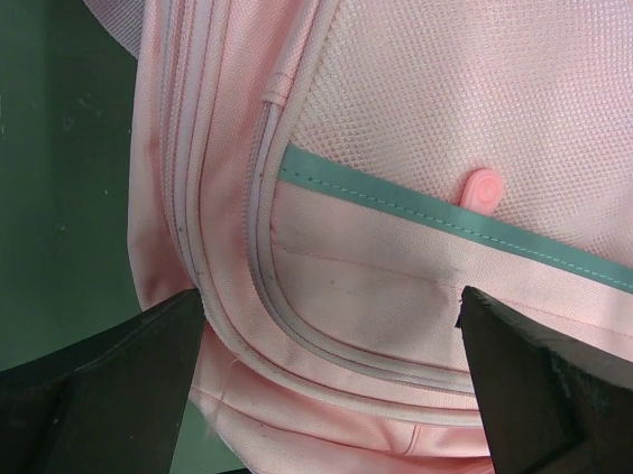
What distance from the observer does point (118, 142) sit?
19.3cm

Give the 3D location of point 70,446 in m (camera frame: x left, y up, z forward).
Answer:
(0.042, -0.036, 0.075)

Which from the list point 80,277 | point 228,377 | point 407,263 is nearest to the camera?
point 407,263

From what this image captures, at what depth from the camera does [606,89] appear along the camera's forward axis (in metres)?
0.151

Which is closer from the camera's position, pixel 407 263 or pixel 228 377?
pixel 407 263

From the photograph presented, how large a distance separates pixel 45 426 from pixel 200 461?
185 mm

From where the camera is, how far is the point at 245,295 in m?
0.148

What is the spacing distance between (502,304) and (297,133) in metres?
0.076

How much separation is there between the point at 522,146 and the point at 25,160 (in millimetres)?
192

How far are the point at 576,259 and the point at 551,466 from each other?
101 millimetres

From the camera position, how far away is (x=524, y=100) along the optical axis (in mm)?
141

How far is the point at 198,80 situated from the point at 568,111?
0.122 m

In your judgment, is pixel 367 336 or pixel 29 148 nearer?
pixel 367 336

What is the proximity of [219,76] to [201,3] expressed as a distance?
19 millimetres

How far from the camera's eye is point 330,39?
121 mm

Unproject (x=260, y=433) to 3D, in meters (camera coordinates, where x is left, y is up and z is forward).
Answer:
(0.022, -0.078, 0.172)

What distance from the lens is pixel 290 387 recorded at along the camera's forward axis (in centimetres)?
16.3

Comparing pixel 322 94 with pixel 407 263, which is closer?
pixel 322 94

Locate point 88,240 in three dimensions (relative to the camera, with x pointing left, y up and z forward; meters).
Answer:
(0.101, -0.002, 0.195)

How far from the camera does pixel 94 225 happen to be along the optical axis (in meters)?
0.195

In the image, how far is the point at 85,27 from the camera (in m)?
0.183

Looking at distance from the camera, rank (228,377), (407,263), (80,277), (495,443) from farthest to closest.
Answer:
(80,277) > (228,377) > (407,263) > (495,443)

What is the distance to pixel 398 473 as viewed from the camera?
0.196m
